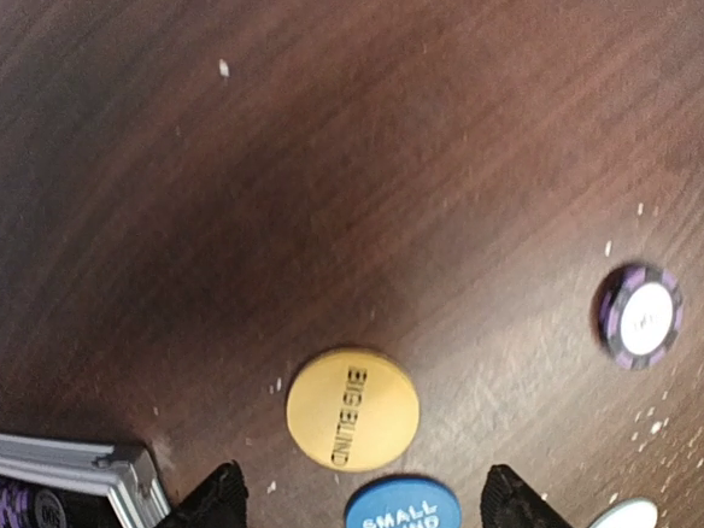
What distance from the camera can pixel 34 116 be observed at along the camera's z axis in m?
0.129

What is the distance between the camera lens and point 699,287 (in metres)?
0.129

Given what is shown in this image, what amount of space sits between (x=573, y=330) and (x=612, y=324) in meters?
0.016

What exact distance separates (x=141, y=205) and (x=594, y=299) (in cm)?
16.9

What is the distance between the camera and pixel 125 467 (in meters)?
0.128

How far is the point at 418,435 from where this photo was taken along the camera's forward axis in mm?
140

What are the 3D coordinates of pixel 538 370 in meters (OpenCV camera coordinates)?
(0.069, 0.039, 0.136)

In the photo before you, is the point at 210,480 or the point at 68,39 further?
the point at 68,39

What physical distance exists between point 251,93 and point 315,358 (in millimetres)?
93

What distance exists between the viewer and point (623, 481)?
14.2cm

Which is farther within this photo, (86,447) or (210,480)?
(86,447)

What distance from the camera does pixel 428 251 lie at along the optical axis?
0.132 meters

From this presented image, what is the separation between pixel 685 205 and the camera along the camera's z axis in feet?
0.412

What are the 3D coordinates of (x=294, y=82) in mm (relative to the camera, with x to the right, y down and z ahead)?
(-19, -60, 126)

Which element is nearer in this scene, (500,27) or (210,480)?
(210,480)

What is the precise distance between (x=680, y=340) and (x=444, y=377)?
10.9cm

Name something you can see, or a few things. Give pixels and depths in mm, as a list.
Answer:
- open silver case (72, 462): 127 mm
- table (385, 157): 128 mm
- orange big blind button (353, 409): 137 mm

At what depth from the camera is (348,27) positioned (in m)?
0.122
